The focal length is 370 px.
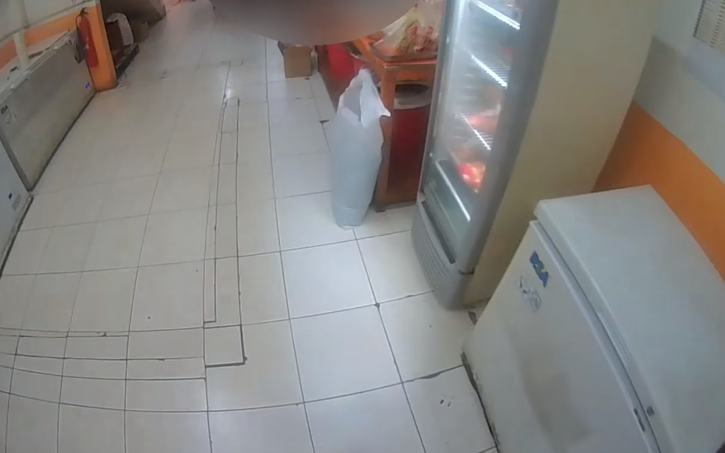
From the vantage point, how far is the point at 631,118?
0.91 metres

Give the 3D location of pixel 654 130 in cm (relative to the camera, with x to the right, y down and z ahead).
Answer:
(96.2, -26.9, 88.3)

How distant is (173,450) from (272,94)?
2619 mm

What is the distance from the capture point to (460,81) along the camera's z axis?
4.191 feet

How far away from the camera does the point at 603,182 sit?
1.09m

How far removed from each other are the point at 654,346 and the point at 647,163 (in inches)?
27.23

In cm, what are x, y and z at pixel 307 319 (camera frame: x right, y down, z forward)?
(-23.7, 41.3, 156.5)

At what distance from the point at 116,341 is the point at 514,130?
1776 mm

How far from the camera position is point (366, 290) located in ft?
5.46

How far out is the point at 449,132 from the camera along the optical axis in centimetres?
144.4

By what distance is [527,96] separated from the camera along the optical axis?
842 millimetres

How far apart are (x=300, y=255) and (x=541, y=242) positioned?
1.21 m

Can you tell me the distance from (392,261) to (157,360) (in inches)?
47.52

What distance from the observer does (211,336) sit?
1.45 metres

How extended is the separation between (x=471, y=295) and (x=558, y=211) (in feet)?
2.57

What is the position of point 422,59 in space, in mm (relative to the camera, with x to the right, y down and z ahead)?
(271, -733, 1486)

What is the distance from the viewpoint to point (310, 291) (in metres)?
1.66

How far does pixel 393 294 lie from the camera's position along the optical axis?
1.66m
